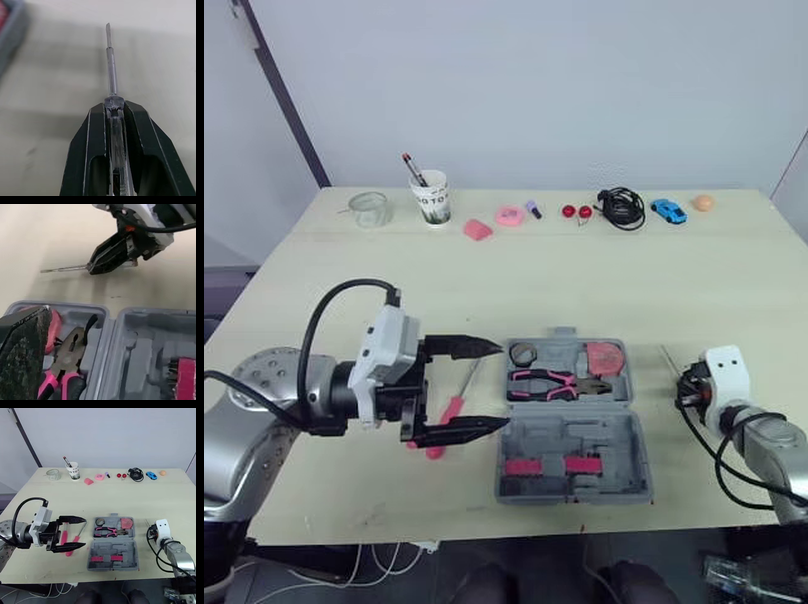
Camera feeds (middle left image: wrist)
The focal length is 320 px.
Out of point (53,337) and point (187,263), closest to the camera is point (53,337).
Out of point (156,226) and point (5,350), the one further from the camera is point (156,226).
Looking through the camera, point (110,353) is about 0.307 metres away.
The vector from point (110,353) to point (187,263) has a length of 0.188 metres.
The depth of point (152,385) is 0.281 metres.
